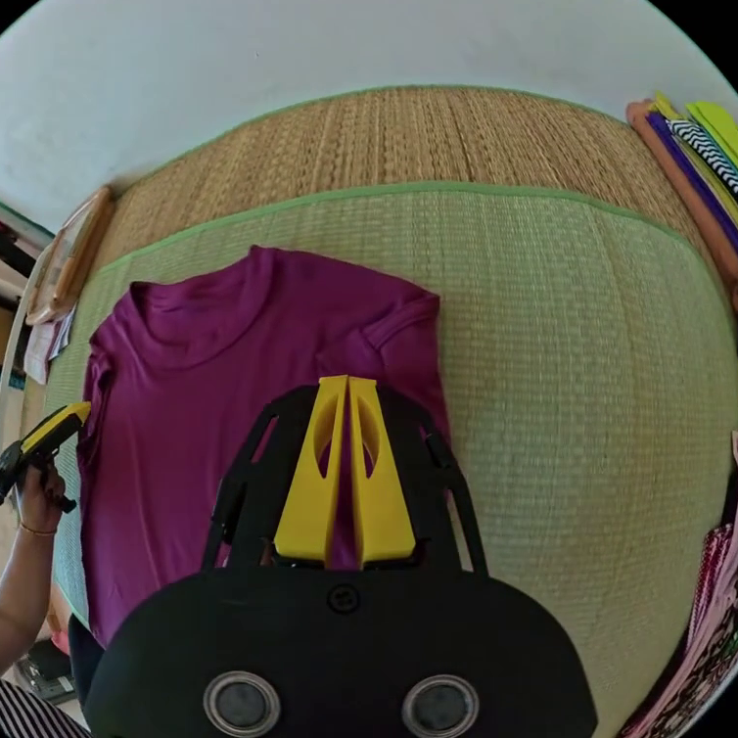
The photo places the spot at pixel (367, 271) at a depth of 21 cm.
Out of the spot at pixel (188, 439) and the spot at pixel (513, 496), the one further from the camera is the spot at pixel (188, 439).
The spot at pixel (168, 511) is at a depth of 20 cm.
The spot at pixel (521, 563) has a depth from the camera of 14 cm.
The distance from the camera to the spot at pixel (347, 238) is 23 cm.
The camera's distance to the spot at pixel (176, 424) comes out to 22 cm.
